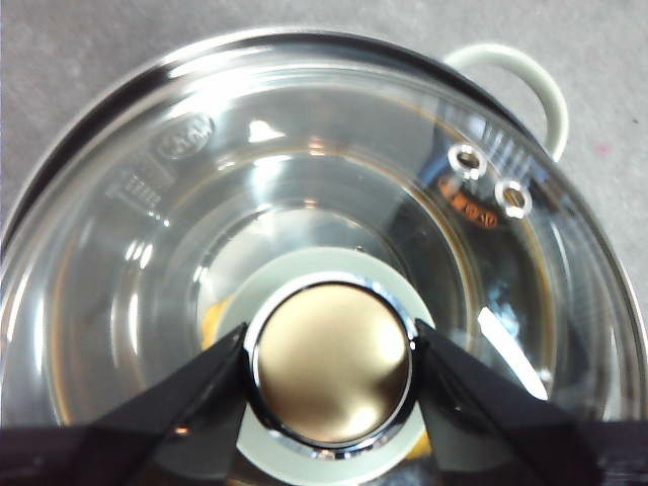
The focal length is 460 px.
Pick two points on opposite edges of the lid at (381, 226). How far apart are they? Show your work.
True span: about 21.2 cm
Edge pixels: (8, 231), (595, 224)
Span in the image = sqrt((595 - 8)^2 + (231 - 224)^2) = 587 px
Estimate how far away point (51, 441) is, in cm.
5.5
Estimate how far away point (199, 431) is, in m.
0.087
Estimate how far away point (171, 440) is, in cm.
7.7
